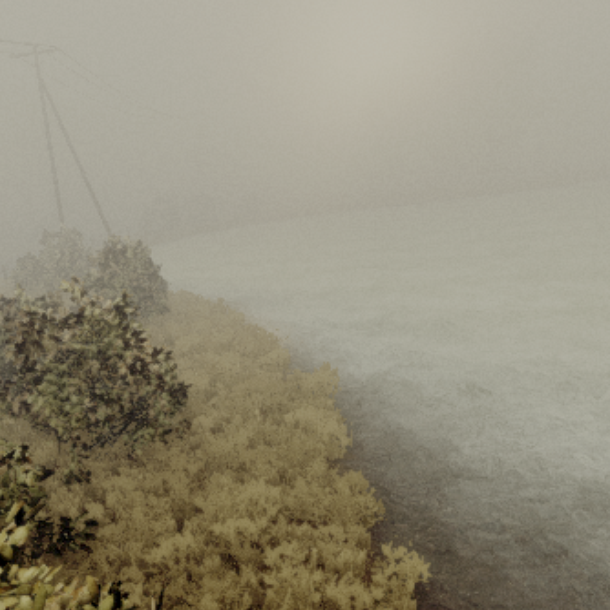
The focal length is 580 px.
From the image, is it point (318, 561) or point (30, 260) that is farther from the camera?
point (30, 260)

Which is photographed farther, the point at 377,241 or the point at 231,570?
the point at 377,241

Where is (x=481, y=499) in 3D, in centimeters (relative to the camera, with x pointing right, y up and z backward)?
(228, -261, -791)

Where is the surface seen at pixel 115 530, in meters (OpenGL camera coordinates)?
(-2.38, -2.86, -6.80)

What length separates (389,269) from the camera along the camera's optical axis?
90.0ft

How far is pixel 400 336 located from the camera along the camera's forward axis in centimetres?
1607

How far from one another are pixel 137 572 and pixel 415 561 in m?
2.92

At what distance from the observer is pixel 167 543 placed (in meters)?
5.93

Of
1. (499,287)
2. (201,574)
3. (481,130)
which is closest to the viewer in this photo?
(201,574)

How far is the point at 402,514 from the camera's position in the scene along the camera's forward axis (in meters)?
7.56

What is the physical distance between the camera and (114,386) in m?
8.78

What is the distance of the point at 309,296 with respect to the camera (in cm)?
2233

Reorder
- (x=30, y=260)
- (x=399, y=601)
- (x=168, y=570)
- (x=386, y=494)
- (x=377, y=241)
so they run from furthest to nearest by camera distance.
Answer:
(x=377, y=241), (x=30, y=260), (x=386, y=494), (x=168, y=570), (x=399, y=601)

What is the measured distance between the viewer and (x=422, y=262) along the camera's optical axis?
1132 inches

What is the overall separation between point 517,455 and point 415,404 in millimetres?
2460

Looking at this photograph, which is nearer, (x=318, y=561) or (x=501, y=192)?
(x=318, y=561)

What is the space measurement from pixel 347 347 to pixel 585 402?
5701mm

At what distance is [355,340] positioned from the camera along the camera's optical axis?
15.9 metres

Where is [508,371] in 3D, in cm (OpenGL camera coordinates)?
(409, -149, -1292)

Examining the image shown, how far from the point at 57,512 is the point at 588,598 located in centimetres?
635
